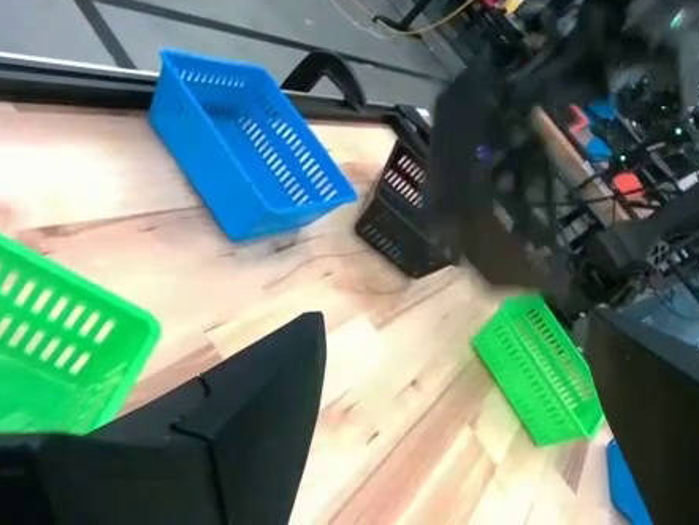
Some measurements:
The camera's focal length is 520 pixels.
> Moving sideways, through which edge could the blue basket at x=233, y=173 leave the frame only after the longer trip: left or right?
right
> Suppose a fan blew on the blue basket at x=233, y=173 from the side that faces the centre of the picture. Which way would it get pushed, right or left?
left
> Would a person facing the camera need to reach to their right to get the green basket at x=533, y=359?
no
